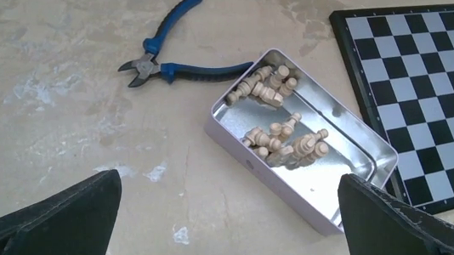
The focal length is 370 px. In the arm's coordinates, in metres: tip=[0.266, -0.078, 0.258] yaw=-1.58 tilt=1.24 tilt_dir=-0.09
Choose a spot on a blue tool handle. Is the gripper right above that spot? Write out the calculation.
Blue tool handle: pixel (153, 42)
Going straight down, the gripper lands at: (185, 235)
Offset right in the picture ≈ -0.051 m
Offset up in the picture ≈ 0.203 m
Picture right, in the arm's axes = (cos(yaw), sin(yaw)) = (cos(-1.58), sin(-1.58)) = (-0.009, -1.000)
Picture up, in the arm's axes = (-sin(yaw), cos(yaw)) = (1.000, -0.009)
Move = offset right · picture right + offset up · picture up = -0.051 · (-0.009, -1.000) + 0.203 · (1.000, -0.009) = (0.203, 0.049) m
New position = tip + move = (0.266, -0.078) + (0.203, 0.049) = (0.469, -0.029) m
Distance to move = √(0.203² + 0.049²) = 0.209 m
Lined up (within 0.02 m)? 0.209 ≥ 0.02, so no
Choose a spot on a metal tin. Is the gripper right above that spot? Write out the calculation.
Metal tin: pixel (363, 155)
Going straight down, the gripper lands at: (185, 235)
Offset right in the picture ≈ 0.204 m
Offset up in the picture ≈ 0.094 m
Picture right, in the arm's axes = (cos(yaw), sin(yaw)) = (cos(-1.58), sin(-1.58)) = (-0.009, -1.000)
Picture up, in the arm's axes = (-sin(yaw), cos(yaw)) = (1.000, -0.009)
Move = offset right · picture right + offset up · picture up = 0.204 · (-0.009, -1.000) + 0.094 · (1.000, -0.009) = (0.092, -0.205) m
New position = tip + move = (0.266, -0.078) + (0.092, -0.205) = (0.358, -0.283) m
Distance to move = √(0.092² + (-0.205)²) = 0.225 m
Lined up (within 0.02 m)? 0.225 ≥ 0.02, so no
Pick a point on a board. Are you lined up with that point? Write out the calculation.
Board: pixel (445, 102)
Going straight down, the gripper lands at: (185, 235)
Offset right in the picture ≈ 0.333 m
Offset up in the picture ≈ 0.175 m
Picture right, in the arm's axes = (cos(yaw), sin(yaw)) = (cos(-1.58), sin(-1.58)) = (-0.009, -1.000)
Picture up, in the arm's axes = (-sin(yaw), cos(yaw)) = (1.000, -0.009)
Move = offset right · picture right + offset up · picture up = 0.333 · (-0.009, -1.000) + 0.175 · (1.000, -0.009) = (0.172, -0.335) m
New position = tip + move = (0.266, -0.078) + (0.172, -0.335) = (0.438, -0.413) m
Distance to move = √(0.172² + (-0.335)²) = 0.377 m
Lined up (within 0.02 m)? 0.377 ≥ 0.02, so no
